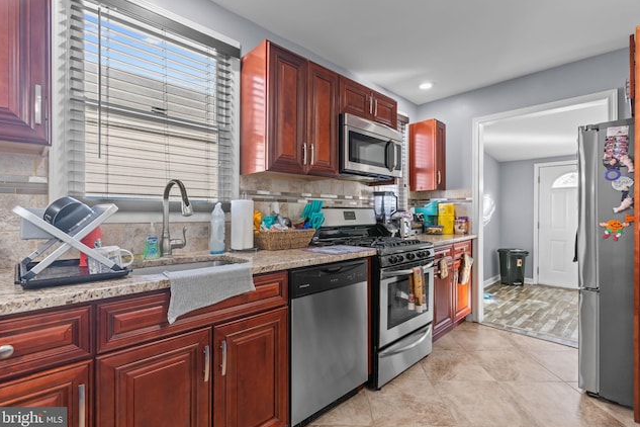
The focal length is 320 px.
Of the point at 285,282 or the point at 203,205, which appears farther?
the point at 203,205

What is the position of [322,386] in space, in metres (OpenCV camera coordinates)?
(0.01, 0.98, 1.81)

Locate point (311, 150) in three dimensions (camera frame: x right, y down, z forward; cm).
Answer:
(-6, -45, 227)

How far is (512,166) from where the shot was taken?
5944 mm

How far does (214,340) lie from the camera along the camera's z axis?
1359 millimetres

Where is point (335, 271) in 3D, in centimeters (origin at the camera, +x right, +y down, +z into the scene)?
(9, 34, 186)

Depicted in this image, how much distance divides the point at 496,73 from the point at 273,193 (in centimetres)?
260

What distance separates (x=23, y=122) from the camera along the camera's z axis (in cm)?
119

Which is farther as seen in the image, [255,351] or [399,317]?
[399,317]

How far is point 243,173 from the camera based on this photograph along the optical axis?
2.24 meters

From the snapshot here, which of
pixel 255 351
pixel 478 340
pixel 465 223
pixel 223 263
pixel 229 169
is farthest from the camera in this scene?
pixel 465 223

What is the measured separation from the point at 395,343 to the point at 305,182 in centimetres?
144

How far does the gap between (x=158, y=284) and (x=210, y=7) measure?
6.16ft

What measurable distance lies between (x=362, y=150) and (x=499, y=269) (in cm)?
435

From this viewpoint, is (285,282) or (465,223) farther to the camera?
(465,223)

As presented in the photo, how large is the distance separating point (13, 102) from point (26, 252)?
0.69 m

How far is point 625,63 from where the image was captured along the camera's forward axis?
2689 millimetres

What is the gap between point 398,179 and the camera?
12.4 ft

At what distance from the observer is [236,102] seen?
7.31ft

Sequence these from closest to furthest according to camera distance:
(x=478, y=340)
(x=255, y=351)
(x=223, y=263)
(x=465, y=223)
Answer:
(x=255, y=351)
(x=223, y=263)
(x=478, y=340)
(x=465, y=223)

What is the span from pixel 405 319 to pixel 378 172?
121 centimetres

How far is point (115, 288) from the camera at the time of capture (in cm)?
108

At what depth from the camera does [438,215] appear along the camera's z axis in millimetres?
3728
